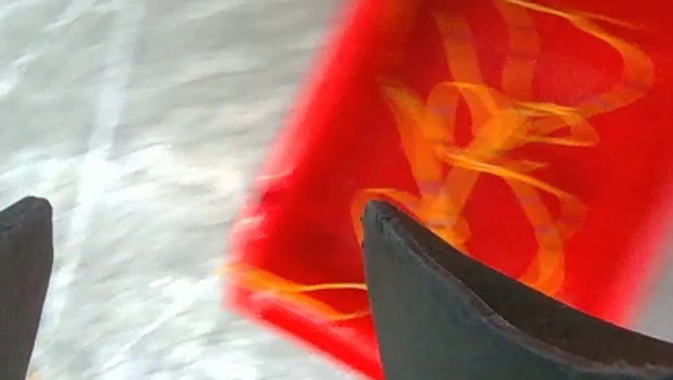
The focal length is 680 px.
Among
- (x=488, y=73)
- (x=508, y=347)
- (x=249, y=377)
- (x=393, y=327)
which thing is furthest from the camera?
(x=249, y=377)

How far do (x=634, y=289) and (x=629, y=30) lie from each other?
0.349ft

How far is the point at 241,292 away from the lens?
26.9cm

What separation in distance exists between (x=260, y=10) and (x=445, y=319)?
0.241 meters

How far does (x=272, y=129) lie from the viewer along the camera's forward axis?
1.024ft

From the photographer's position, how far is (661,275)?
29.8 centimetres

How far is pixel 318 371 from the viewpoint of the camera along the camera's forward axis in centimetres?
31.6

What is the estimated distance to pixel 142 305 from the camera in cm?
32.4

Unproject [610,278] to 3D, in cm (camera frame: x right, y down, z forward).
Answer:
(8.5, 2.7, 23.5)

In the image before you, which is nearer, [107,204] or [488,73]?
[488,73]

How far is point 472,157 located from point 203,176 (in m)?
0.120

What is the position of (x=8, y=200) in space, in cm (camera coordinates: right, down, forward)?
(-16.7, 0.6, 33.0)

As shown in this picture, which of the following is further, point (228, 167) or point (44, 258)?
point (228, 167)

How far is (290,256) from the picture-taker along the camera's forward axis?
0.271 meters

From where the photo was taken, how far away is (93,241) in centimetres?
32.5

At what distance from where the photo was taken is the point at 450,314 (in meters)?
0.094

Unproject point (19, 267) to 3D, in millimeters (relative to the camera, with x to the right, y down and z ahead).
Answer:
(-58, 15, 119)

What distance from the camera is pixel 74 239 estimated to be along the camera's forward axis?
1.070 feet

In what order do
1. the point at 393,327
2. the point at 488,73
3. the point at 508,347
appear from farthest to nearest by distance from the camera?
the point at 488,73 > the point at 393,327 > the point at 508,347

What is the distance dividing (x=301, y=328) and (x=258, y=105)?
102mm

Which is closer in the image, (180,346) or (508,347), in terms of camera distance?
(508,347)

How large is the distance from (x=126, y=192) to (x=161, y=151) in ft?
0.088

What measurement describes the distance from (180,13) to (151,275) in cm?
12.7
